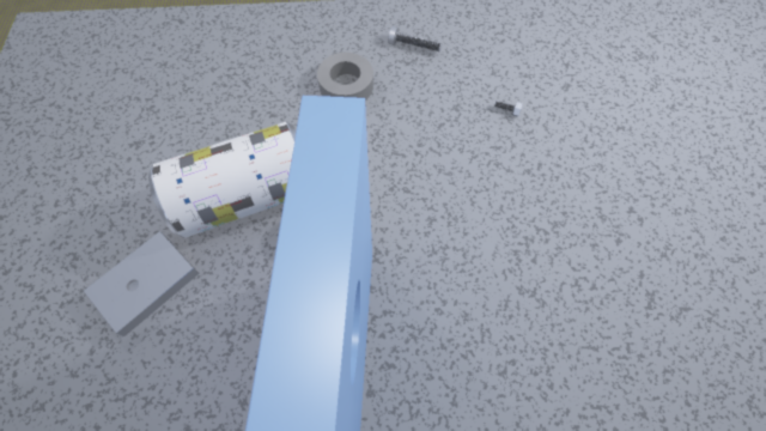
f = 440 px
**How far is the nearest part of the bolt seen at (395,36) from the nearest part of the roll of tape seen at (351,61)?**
4 cm

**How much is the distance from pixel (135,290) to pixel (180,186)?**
10 cm

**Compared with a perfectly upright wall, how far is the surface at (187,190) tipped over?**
61 deg

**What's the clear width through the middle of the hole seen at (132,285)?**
1 cm

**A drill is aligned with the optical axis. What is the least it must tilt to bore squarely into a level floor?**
26 deg

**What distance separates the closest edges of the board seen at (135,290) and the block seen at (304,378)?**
12 cm

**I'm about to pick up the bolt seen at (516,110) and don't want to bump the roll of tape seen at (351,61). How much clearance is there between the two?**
13 cm

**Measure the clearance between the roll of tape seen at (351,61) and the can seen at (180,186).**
7 cm

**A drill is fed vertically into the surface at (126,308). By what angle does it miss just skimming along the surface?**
90 deg

